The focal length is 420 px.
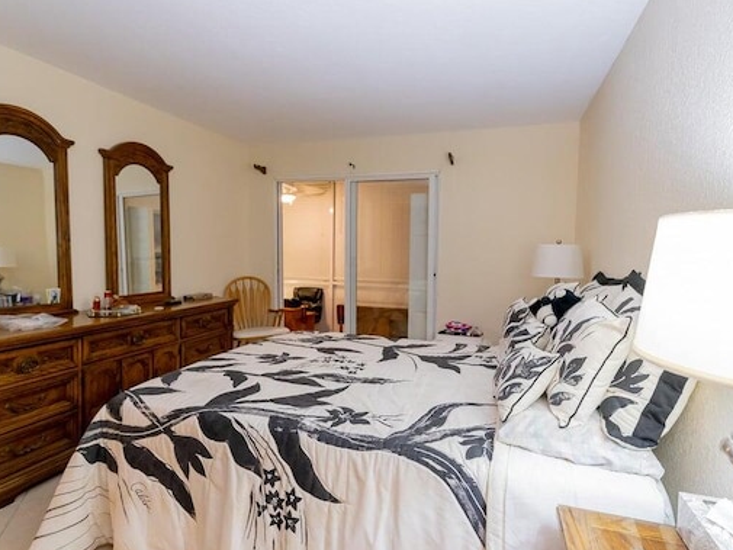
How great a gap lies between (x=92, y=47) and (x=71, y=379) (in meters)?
1.85

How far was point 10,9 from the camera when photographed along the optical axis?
6.68 ft

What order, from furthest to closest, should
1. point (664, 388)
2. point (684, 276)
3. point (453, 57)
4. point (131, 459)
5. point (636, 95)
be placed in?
1. point (453, 57)
2. point (636, 95)
3. point (131, 459)
4. point (664, 388)
5. point (684, 276)

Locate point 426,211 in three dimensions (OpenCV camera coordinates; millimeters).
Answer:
(600, -641, 4170)

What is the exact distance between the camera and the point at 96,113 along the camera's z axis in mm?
2987

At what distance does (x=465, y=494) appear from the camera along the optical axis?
126 centimetres

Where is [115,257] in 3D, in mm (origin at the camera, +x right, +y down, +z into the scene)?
(-1825, -130, 3125)

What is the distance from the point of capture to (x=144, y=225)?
340cm

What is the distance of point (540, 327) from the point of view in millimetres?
1991

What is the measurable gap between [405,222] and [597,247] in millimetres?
1924

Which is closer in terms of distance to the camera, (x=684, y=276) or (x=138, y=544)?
(x=684, y=276)

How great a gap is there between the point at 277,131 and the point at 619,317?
3.52 metres

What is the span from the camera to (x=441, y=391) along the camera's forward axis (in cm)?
182

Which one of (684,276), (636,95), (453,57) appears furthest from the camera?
(453,57)

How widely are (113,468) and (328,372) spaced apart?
935 mm

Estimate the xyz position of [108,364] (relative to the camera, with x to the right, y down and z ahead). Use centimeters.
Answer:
(-153, 53, 255)

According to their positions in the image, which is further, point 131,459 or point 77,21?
point 77,21

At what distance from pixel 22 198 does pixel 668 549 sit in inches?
131

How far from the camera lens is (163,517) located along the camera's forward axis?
162 centimetres

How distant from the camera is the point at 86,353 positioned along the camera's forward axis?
2420mm

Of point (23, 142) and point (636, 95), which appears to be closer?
point (636, 95)

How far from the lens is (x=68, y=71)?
2766 mm

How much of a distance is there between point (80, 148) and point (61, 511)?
2292 mm
